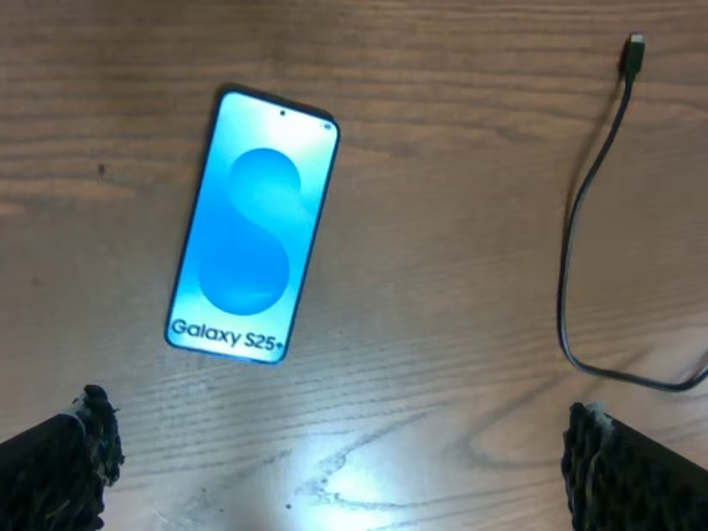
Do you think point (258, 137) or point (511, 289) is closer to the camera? point (258, 137)
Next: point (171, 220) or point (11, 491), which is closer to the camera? point (11, 491)
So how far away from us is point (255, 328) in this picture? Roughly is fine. 30cm
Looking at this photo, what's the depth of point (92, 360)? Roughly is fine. 28cm
